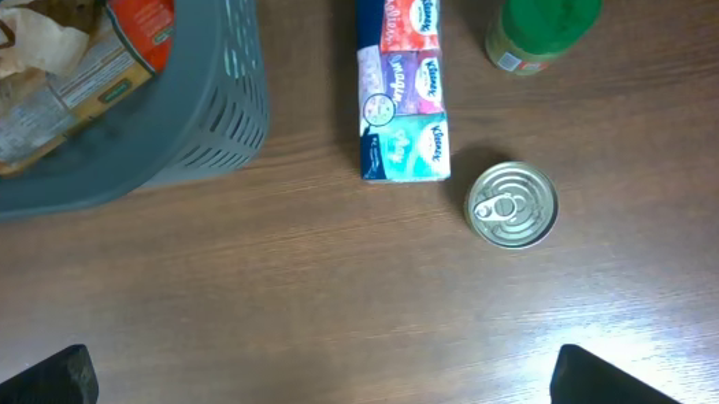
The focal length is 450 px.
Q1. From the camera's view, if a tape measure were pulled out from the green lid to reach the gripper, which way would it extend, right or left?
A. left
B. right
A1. A.

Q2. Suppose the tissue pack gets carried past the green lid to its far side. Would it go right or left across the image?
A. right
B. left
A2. A.

